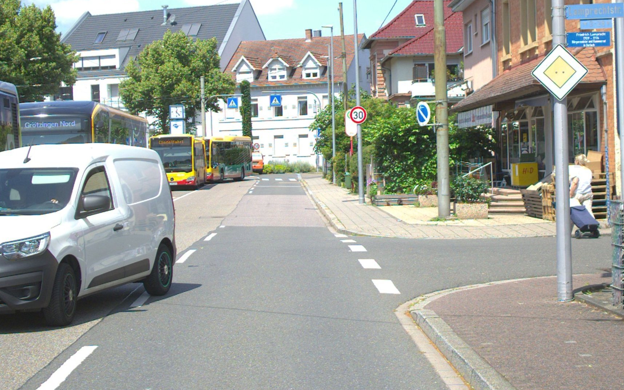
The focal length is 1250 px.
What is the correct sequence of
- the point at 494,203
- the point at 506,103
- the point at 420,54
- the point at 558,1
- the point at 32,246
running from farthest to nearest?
1. the point at 420,54
2. the point at 506,103
3. the point at 558,1
4. the point at 494,203
5. the point at 32,246

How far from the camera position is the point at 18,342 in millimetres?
11081

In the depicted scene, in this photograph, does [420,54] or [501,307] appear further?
[420,54]

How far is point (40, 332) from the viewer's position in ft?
38.7

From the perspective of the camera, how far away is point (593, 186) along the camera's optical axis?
24.1 meters

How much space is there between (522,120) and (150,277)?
2646 cm

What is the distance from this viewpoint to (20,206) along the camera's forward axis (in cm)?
1396

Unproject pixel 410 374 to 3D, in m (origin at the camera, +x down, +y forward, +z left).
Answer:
(1.33, 9.35, -0.74)

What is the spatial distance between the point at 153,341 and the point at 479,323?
9.66 feet

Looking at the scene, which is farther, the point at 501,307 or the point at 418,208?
the point at 418,208

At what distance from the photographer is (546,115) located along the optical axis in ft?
114

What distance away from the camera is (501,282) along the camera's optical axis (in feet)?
55.5

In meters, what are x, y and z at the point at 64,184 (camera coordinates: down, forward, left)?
(-0.12, 13.21, 2.63)

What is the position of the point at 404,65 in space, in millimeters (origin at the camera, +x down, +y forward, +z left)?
(-7953, 77347, -5728)

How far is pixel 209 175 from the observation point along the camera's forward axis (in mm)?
67432

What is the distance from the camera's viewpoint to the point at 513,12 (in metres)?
40.6

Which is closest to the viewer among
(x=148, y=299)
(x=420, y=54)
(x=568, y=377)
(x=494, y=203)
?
(x=568, y=377)

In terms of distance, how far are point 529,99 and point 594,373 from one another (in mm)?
27918

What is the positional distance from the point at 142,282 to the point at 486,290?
4417 mm

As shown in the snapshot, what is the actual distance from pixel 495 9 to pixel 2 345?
36480 millimetres

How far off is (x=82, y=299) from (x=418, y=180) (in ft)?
98.2

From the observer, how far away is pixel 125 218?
13.4 meters

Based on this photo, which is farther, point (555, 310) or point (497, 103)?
point (497, 103)
